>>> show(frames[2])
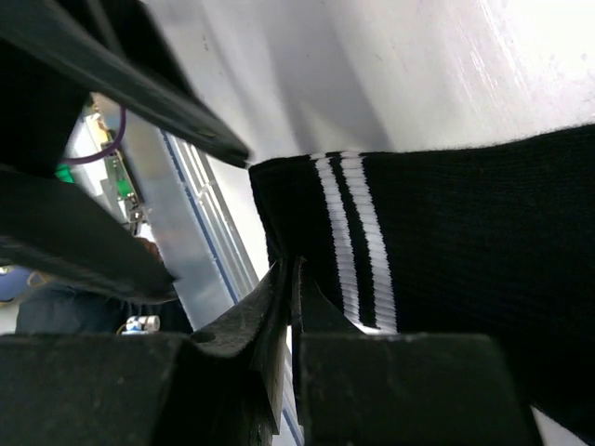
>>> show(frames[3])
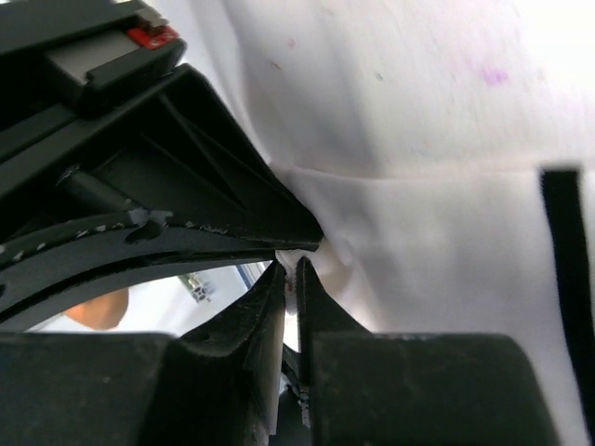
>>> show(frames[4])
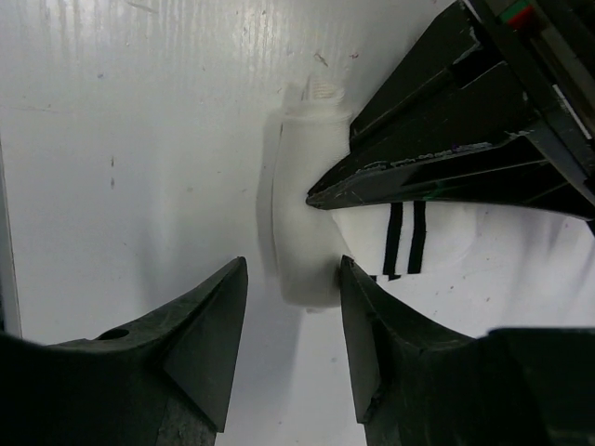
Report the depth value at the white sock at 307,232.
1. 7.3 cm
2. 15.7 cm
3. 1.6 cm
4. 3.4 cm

2

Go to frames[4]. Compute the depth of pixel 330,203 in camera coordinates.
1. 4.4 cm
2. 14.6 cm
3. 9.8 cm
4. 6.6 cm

2

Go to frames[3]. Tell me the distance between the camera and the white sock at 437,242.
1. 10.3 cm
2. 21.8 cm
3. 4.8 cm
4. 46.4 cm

1

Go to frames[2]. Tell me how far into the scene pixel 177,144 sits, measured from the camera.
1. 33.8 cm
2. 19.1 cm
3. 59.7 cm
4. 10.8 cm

1

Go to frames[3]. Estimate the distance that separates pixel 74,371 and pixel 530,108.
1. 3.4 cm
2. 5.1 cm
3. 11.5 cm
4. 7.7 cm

4

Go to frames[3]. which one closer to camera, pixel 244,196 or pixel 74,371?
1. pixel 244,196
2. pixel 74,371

2

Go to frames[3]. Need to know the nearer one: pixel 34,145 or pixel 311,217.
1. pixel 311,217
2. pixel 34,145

2

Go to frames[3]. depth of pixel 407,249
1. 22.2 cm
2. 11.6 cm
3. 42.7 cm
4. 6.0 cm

2

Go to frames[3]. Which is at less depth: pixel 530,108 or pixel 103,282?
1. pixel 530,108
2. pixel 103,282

1

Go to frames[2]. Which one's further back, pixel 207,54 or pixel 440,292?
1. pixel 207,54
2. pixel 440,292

1

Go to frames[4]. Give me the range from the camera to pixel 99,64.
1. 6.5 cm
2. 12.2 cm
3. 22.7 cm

2

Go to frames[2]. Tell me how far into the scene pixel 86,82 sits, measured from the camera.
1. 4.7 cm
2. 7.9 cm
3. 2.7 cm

2

